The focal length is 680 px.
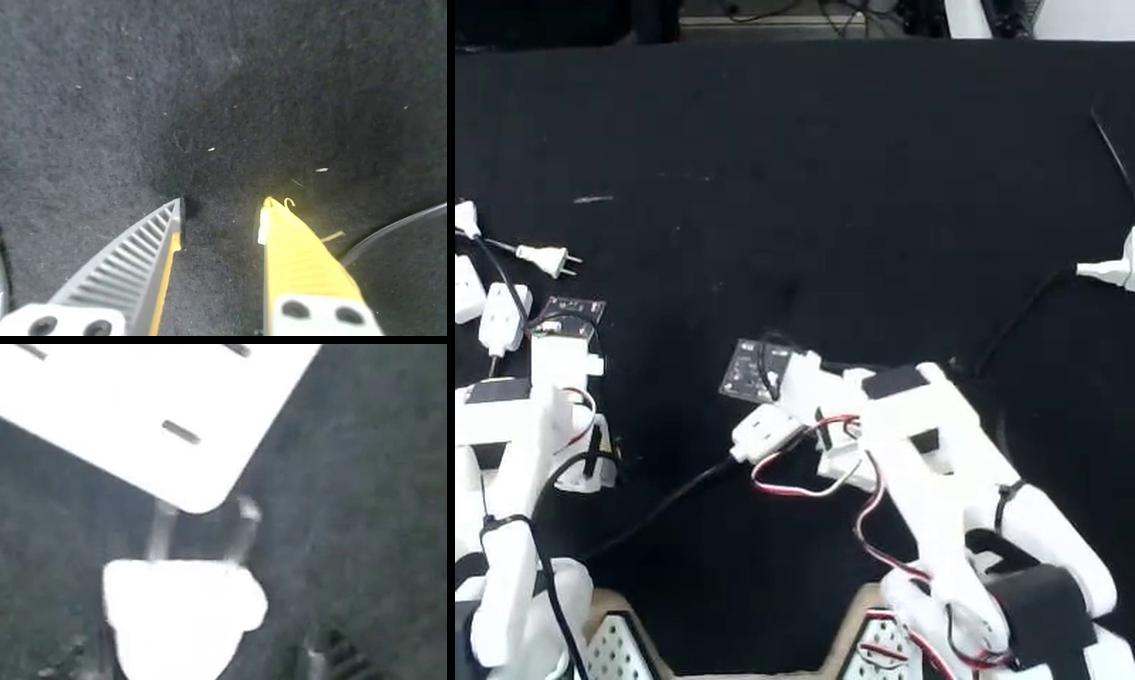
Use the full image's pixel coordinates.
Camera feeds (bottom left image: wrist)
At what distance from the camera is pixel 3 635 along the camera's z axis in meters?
0.11

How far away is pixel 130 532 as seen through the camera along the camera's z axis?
0.11 metres

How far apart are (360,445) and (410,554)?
0.072 ft

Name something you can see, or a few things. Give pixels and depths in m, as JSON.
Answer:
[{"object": "white two-prong plug", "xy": [173, 625], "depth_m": 0.108}]

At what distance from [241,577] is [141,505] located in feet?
0.07

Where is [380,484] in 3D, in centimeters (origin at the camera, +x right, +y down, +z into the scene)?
(2.5, -0.4, 11.3)

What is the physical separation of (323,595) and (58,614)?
0.05 m

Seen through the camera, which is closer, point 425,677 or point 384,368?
point 384,368

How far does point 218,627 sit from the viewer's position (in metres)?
0.11

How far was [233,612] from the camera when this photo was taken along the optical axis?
0.368 ft

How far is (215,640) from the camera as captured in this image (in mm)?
111

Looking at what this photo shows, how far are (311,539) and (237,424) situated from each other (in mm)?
31

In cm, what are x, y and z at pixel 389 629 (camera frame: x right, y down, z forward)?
(2.9, 2.1, 12.3)

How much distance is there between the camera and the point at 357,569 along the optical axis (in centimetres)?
11.8

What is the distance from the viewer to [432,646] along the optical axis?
0.411ft

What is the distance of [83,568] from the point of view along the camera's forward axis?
11.1 centimetres
